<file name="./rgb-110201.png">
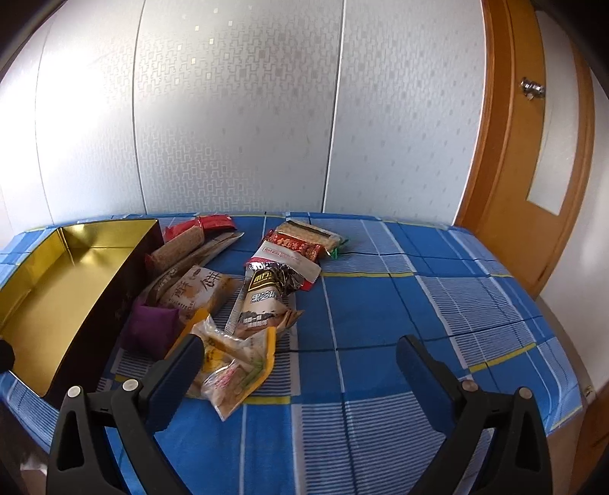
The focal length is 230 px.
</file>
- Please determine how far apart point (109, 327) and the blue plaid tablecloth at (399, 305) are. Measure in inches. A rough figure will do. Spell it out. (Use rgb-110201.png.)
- twelve inches
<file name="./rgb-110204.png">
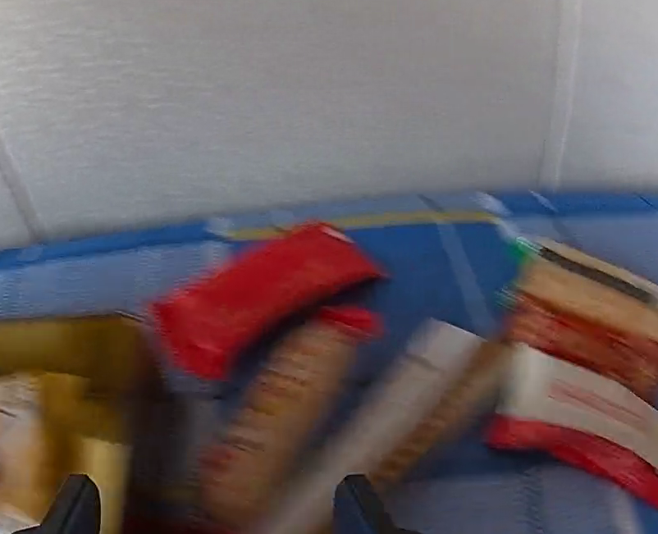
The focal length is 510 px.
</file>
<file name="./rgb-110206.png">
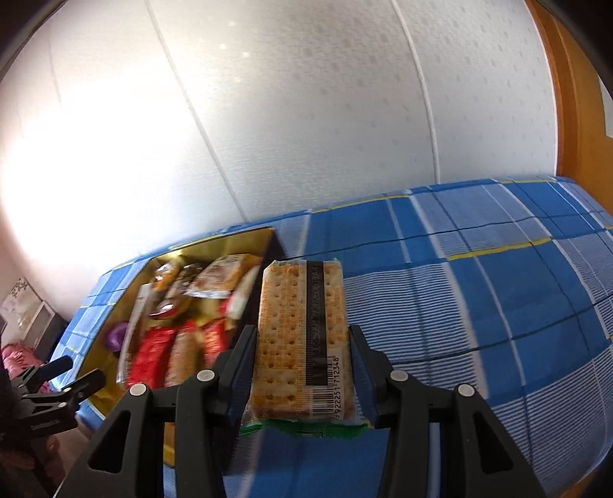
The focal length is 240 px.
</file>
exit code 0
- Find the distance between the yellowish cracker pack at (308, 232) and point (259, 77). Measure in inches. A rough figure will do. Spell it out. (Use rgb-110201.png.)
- eleven inches
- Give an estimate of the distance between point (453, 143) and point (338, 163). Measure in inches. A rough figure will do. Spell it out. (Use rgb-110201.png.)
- ten inches
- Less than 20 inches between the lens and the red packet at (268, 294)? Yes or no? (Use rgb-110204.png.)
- yes
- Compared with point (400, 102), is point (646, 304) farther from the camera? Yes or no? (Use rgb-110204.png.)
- no
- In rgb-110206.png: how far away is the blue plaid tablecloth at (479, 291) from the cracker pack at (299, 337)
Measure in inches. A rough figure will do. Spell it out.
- seven inches
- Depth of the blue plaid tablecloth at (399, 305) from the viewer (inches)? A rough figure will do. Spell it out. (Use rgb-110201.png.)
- nine inches
